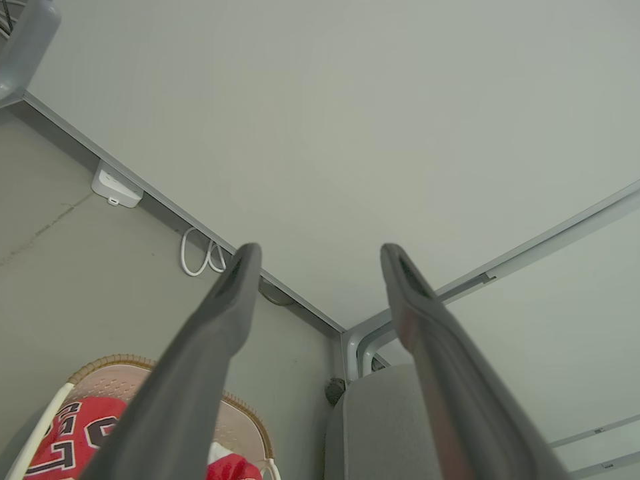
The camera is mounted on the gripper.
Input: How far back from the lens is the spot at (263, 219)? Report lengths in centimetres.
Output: 73.0 centimetres.
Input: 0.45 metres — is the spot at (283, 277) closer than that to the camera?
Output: No.
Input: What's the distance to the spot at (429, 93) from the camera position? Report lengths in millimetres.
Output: 561 millimetres.
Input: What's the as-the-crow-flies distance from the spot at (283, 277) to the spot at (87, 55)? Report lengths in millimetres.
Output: 587 millimetres.
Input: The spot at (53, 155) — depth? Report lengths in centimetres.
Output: 63.9 centimetres.
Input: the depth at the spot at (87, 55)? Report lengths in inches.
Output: 21.1 inches.
